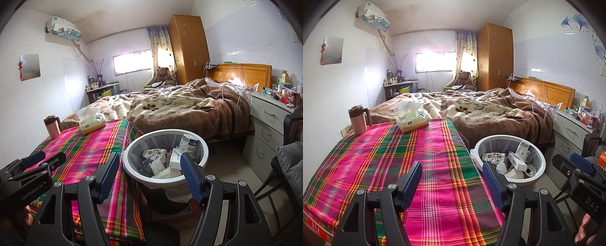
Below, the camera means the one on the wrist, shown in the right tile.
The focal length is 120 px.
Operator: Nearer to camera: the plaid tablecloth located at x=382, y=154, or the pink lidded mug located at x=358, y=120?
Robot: The plaid tablecloth is nearer the lens.
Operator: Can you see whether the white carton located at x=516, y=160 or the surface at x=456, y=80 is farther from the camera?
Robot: The surface at x=456, y=80 is farther.
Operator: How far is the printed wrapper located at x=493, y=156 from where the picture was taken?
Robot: Approximately 38.6 cm.
